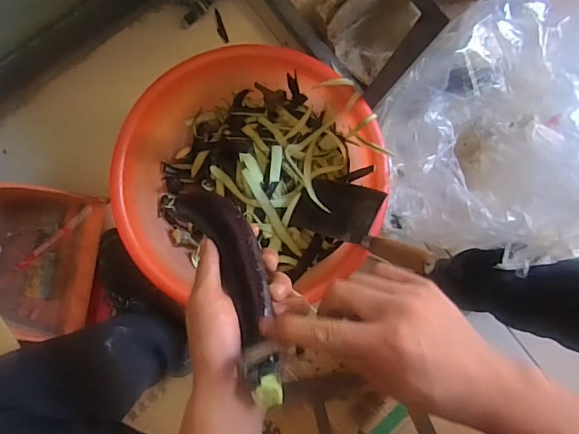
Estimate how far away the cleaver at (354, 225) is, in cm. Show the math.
Edges: (294, 207), (431, 259)
Actual span: about 21.6 cm
Span in the image = sqrt((431 - 294)^2 + (259 - 207)^2) = 147 px
Focal length: about 460 px
Distance = focal length * actual span / span in the image = 460 * 21.6 / 147 = 67.6 cm
